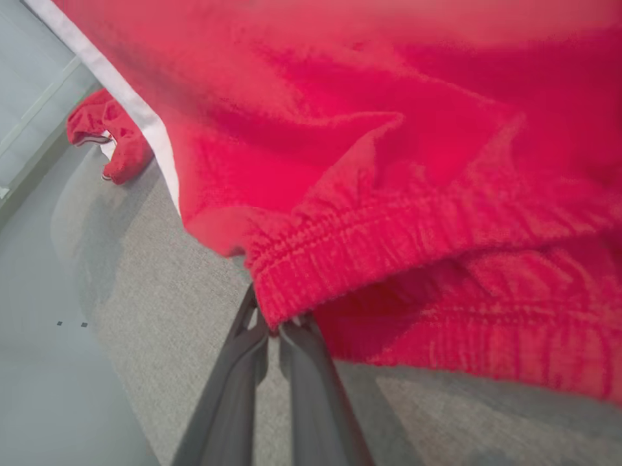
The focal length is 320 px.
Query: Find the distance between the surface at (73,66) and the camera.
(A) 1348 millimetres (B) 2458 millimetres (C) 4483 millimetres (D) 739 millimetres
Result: A
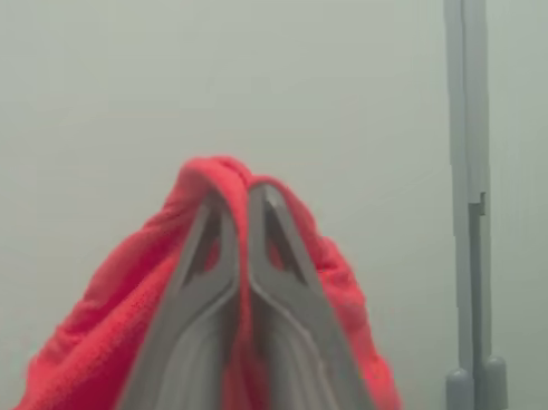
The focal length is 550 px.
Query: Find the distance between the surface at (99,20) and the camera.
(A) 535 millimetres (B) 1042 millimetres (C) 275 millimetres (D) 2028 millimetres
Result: A
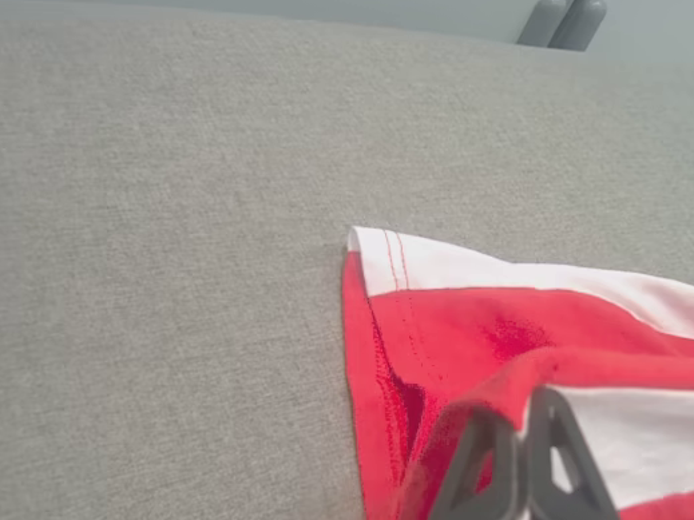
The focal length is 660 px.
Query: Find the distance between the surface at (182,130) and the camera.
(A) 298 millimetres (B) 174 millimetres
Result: A
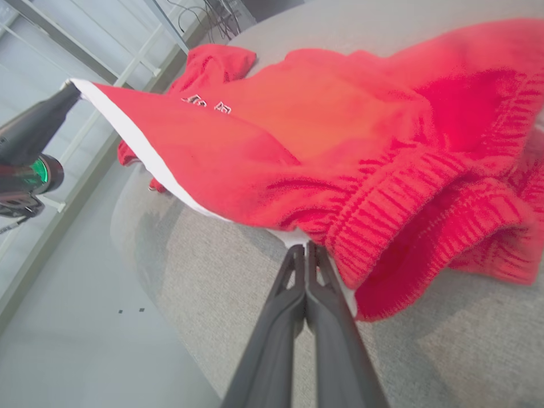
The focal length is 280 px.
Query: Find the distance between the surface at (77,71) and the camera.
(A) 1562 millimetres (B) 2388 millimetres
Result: A
